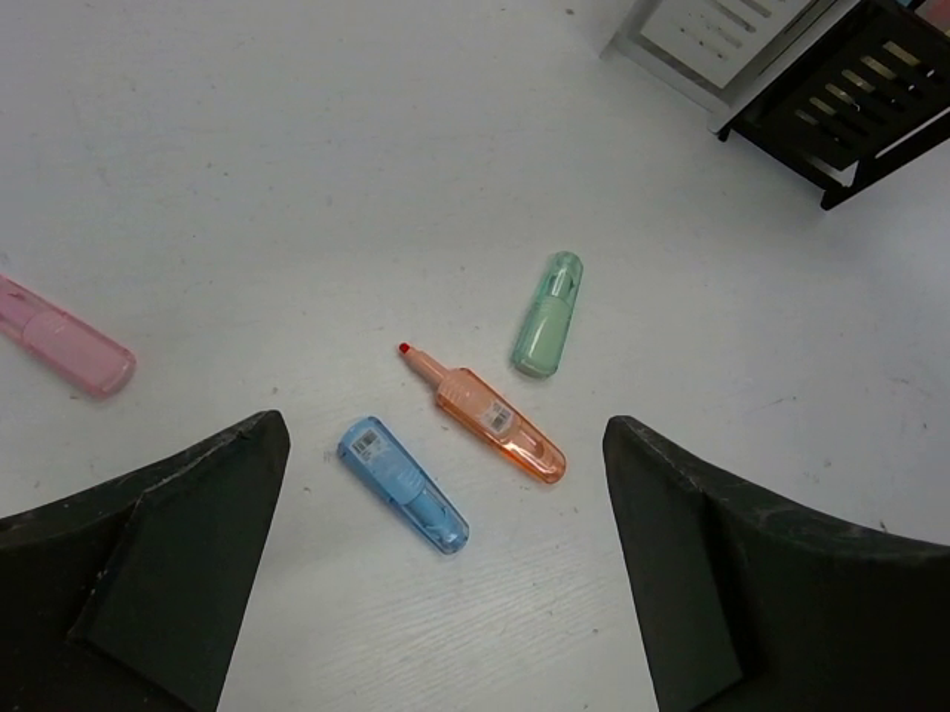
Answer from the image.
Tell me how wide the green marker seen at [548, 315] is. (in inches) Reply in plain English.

I'd say 1.0 inches.

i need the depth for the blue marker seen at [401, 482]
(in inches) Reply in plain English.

11.9 inches.

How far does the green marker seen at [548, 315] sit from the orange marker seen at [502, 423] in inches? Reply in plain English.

My estimate is 2.9 inches.

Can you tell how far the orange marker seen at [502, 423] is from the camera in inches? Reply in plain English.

Its depth is about 12.8 inches.

